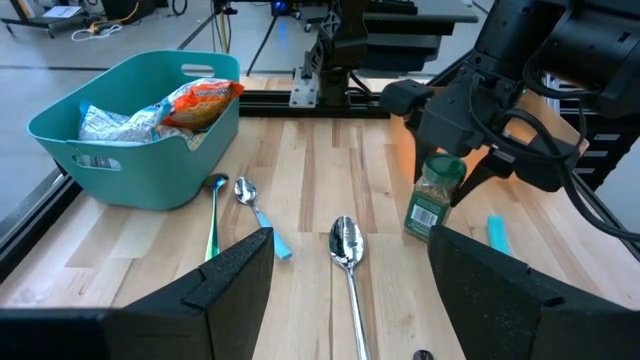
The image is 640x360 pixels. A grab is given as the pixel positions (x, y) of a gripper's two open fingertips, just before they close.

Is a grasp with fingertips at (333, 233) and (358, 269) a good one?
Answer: No

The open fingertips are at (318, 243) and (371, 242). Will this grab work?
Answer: Yes

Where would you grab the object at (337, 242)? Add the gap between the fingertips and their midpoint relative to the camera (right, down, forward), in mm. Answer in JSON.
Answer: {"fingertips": [[320, 249], [371, 250]], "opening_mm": 60, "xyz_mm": [27, 78, 379]}

